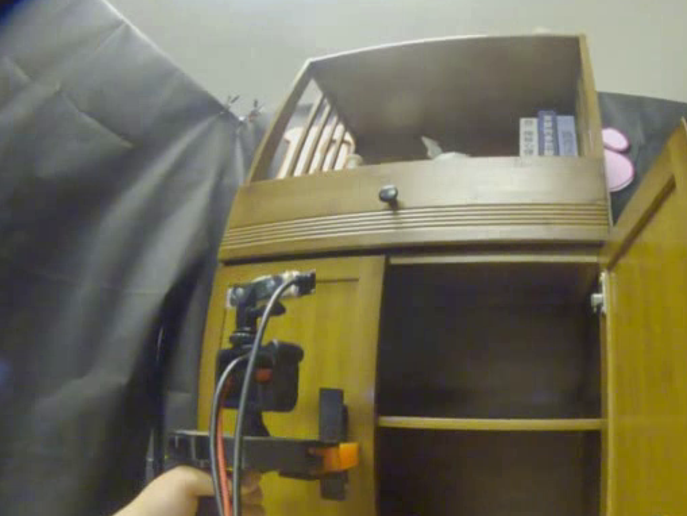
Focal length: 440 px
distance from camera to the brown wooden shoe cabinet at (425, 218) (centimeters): 57.2
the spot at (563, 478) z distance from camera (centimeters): 62.3
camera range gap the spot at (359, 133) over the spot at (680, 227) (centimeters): 96.2
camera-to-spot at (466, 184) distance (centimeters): 57.8
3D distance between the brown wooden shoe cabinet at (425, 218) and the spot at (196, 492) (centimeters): 45.0
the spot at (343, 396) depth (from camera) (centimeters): 48.9
